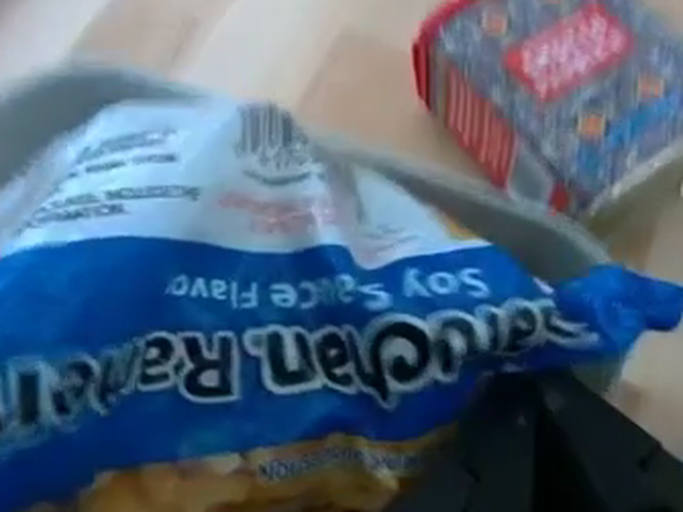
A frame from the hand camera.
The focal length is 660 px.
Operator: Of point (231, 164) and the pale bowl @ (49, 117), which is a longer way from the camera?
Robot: the pale bowl @ (49, 117)
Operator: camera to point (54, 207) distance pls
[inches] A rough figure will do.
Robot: 4 inches
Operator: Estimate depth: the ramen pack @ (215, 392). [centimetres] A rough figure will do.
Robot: 10 centimetres
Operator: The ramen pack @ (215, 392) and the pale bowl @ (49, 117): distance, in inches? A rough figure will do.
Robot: 3 inches
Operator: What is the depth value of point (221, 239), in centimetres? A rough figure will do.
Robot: 10 centimetres
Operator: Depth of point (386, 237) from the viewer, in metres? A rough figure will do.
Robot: 0.10 metres
